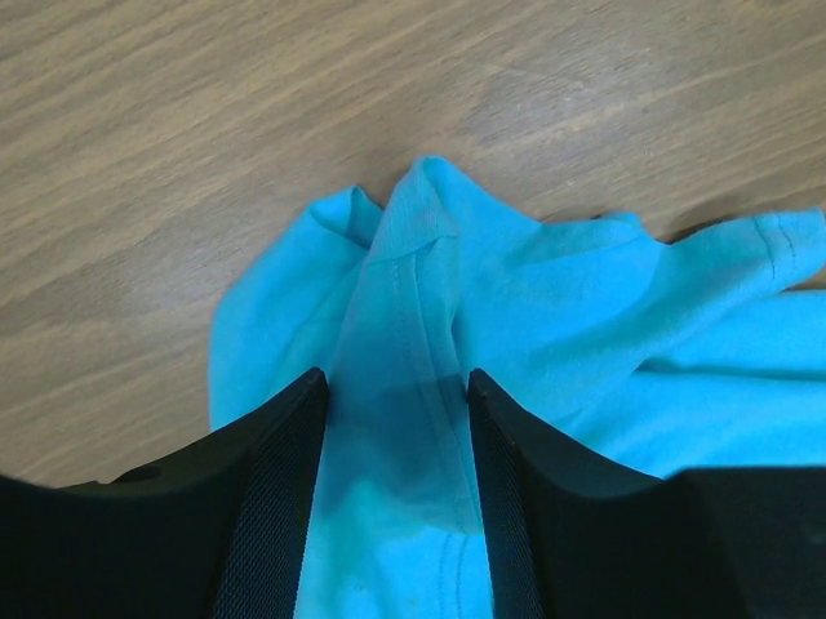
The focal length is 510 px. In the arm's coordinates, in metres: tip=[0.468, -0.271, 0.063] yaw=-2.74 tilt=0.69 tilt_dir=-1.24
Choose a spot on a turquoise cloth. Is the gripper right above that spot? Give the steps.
Turquoise cloth: pixel (669, 355)
Where the gripper would land: (394, 379)
Offset right in the image ≈ 0.098 m
Offset up in the image ≈ -0.002 m
Image right, in the arm's axes = (cos(yaw), sin(yaw)) = (cos(-2.74), sin(-2.74)) = (-0.920, -0.391)
Image up, in the arm's axes = (-sin(yaw), cos(yaw)) = (0.391, -0.920)
Move = offset right × image right + offset up × image up = 0.098 × (-0.920, -0.391) + (-0.002) × (0.391, -0.920) = (-0.091, -0.036) m
Target = tip + move = (0.468, -0.271) + (-0.091, -0.036) = (0.377, -0.307) m
Distance to move = √((-0.091)² + (-0.036)²) = 0.098 m
Lined up (within 0.02 m)? 0.098 ≥ 0.02, so no
